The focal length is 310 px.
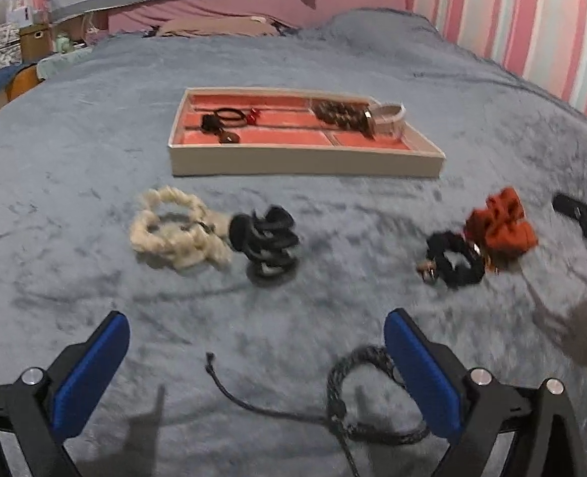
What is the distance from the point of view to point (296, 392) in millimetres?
157

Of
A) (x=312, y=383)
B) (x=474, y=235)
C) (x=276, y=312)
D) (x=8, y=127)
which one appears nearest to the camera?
(x=312, y=383)

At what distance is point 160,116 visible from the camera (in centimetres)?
42.9

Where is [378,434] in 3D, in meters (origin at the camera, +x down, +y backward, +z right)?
(0.104, -0.137, 0.048)

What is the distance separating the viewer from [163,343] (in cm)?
16.9

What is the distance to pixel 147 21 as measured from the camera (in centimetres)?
139.5

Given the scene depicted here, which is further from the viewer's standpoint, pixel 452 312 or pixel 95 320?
pixel 452 312

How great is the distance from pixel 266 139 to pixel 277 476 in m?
0.365

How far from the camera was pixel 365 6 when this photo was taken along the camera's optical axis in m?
1.532

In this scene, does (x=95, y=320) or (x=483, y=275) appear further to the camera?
(x=483, y=275)

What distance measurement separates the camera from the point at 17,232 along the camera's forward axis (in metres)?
0.206

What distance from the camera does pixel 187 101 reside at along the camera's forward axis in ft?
1.417

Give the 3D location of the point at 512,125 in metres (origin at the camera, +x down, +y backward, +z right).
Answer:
(-0.239, -0.540, 0.503)

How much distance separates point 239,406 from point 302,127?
38.9 cm

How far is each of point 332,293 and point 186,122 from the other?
1.108ft

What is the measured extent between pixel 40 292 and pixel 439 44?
178.7 cm

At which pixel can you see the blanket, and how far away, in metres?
(2, 172), 0.270 metres

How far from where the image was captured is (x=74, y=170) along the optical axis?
0.952 feet

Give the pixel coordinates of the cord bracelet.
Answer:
(355, 399)
